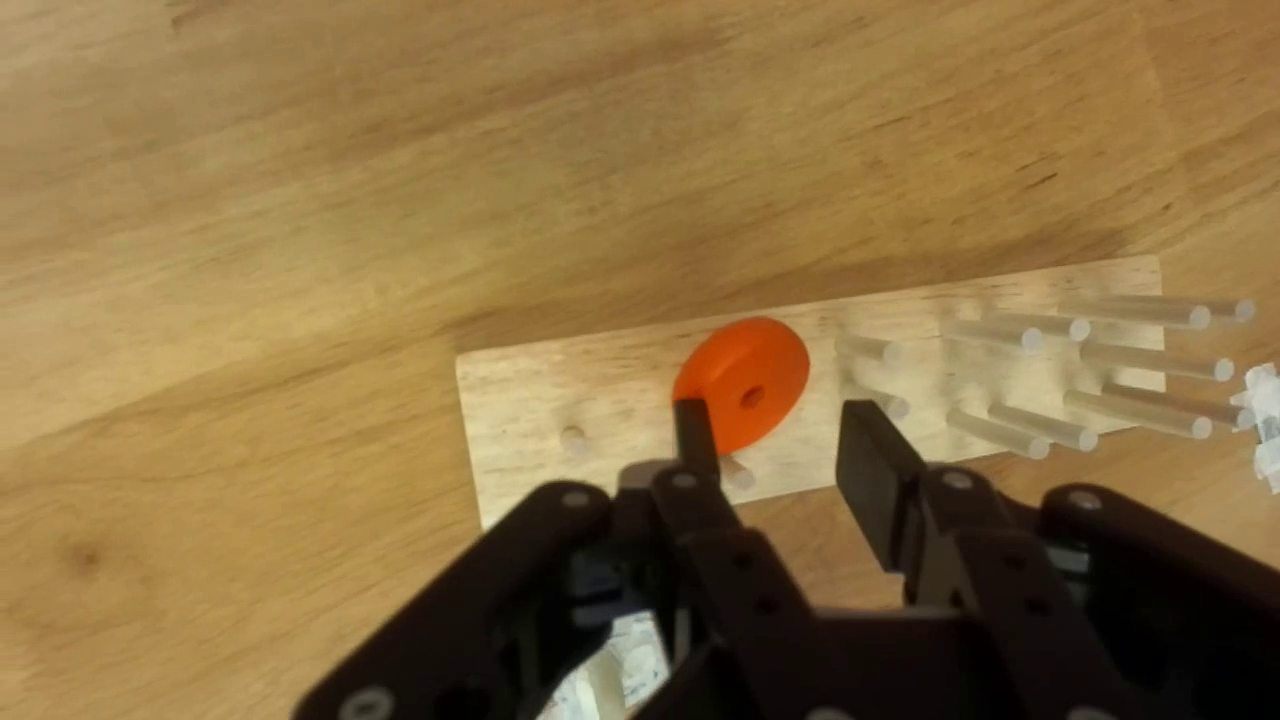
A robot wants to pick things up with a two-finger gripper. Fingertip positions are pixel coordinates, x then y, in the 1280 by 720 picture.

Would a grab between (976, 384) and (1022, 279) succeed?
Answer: Yes

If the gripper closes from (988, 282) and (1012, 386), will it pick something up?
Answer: Yes

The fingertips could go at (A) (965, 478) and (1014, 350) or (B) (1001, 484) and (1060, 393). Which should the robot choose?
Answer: B

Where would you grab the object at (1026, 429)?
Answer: [[1007, 481], [1035, 386]]

